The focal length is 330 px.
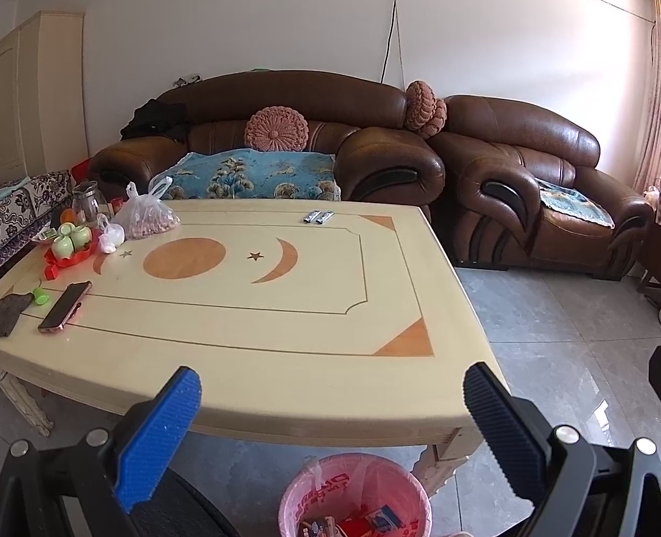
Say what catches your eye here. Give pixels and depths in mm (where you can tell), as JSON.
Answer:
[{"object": "pink-lined trash bin", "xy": [390, 489], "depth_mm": 525}, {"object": "phone", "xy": [65, 305], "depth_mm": 520}, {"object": "dark cloth", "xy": [2, 316]}, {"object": "cream table", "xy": [281, 339], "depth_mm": 521}]

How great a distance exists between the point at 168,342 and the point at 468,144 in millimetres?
1705

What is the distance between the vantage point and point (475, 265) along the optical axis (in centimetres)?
162.8

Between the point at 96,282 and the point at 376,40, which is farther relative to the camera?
the point at 376,40

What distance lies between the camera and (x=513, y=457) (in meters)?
0.075

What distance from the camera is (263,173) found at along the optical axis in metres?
1.469

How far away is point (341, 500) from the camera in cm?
58.8

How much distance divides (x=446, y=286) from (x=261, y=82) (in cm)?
177.7

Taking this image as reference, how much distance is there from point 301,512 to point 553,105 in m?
2.804

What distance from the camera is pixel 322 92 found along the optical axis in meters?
1.770

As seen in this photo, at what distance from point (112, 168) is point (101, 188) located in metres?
0.171

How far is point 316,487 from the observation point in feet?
1.737

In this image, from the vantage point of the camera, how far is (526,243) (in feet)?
4.966

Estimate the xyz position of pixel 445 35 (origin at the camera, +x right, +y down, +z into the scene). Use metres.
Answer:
(0.769, -1.597, 1.710)

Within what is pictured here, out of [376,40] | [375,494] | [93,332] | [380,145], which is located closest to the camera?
[93,332]

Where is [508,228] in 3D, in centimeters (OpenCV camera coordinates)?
(89.9, -21.0, 147.7)

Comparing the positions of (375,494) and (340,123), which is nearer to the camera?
(375,494)

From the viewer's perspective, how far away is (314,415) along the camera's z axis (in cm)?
40.3
